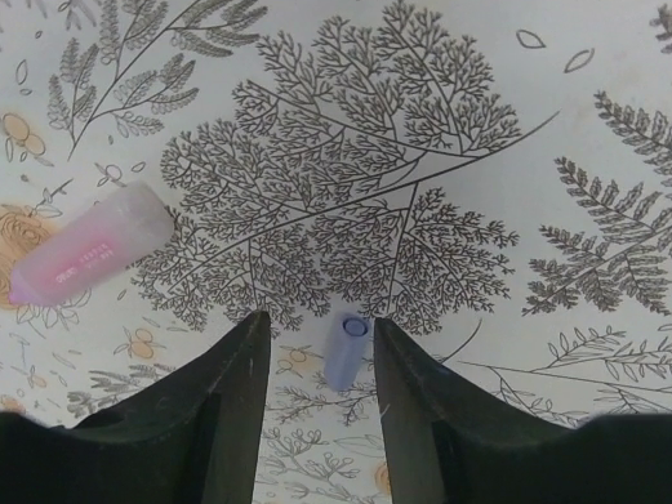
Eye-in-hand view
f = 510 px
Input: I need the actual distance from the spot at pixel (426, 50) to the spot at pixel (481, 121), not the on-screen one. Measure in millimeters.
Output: Roughly 23mm.
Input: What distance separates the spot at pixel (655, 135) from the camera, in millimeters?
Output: Roughly 123mm.
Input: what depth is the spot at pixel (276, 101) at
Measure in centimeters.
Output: Roughly 14.1cm.
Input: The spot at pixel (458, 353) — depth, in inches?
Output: Roughly 7.1in.
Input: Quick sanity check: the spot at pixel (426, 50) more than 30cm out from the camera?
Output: No.
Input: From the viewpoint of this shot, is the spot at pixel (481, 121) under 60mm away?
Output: No.
